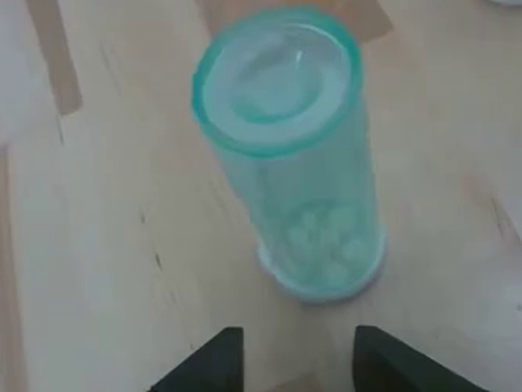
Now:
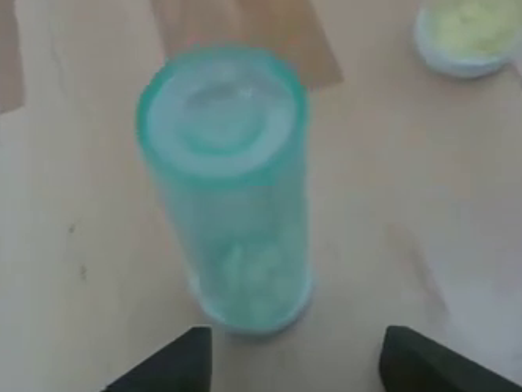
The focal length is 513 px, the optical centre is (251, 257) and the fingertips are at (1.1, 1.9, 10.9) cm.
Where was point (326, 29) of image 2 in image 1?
out of view
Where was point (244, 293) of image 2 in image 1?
[316, 260]
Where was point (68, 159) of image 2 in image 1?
[129, 152]
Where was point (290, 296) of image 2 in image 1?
[363, 258]
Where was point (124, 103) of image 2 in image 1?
[177, 87]
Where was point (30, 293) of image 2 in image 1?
[111, 284]
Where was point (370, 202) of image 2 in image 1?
[436, 152]
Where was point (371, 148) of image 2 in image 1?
[432, 95]
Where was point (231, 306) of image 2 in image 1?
[305, 274]
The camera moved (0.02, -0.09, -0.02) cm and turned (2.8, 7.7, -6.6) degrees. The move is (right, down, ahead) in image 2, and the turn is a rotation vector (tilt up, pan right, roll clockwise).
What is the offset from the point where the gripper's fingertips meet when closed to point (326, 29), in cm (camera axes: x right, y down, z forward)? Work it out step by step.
In image 1: out of view, so can't triangulate
Estimated depth ≈ 14.8 cm
Right of the camera = (x − centre x) × depth / focal length = (326 − 251) × 14.8 / 513 = 2.2 cm
Down from the camera = (y − centre y) × depth / focal length = (29 − 257) × 14.8 / 513 = -6.6 cm
Offset = (right, down, depth) − fingertips = (2.2, -6.6, 14.8) − (1.1, 1.9, 10.9) = (1.1, -8.5, 3.9) cm
Would the fingertips close on that exact spot? no
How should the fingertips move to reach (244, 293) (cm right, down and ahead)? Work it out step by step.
In image 1: (316, 260)
Lens distortion: small
With the camera's turn undone = (316, 260) rotated by (-2.8, -7.7, 6.6) degrees = (245, 288)
Parallax in y = 288 − 293 = -5 px, too small to triangulate
Estimated depth ≈ 9.7 cm
Right of the camera = (x − centre x) × depth / focal length = (244 − 251) × 9.7 / 513 = -0.1 cm
Down from the camera = (y − centre y) × depth / focal length = (293 − 257) × 9.7 / 513 = 0.7 cm
Offset = (right, down, depth) − fingertips = (-0.1, 0.7, 9.7) − (1.1, 1.9, 10.9) = (-1.2, -1.2, -1.2) cm
Would the fingertips close on that exact spot? maybe
